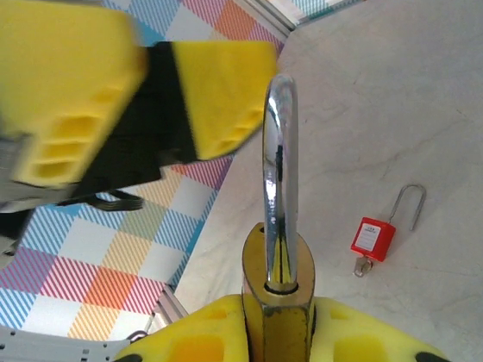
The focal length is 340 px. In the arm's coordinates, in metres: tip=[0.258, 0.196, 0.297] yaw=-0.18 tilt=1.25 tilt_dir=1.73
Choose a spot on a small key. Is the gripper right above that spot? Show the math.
Small key: at (362, 266)
Where the gripper would land: right of the image
Offset right in the image ≈ -0.137 m
Offset up in the image ≈ 0.148 m
Image right, in the arm's axes = (cos(yaw), sin(yaw)) = (cos(-0.18), sin(-0.18)) = (0.984, -0.179)
Image up, in the arm's axes = (-sin(yaw), cos(yaw)) = (0.179, 0.984)
Move = offset right × image right + offset up × image up = -0.137 × (0.984, -0.179) + 0.148 × (0.179, 0.984) = (-0.108, 0.170) m
New position = tip + move = (0.258, 0.196) + (-0.108, 0.170) = (0.150, 0.366) m
Length of the move = √((-0.108)² + 0.170²) = 0.201 m
Lined up (within 0.02 m)? 0.201 ≥ 0.02, so no
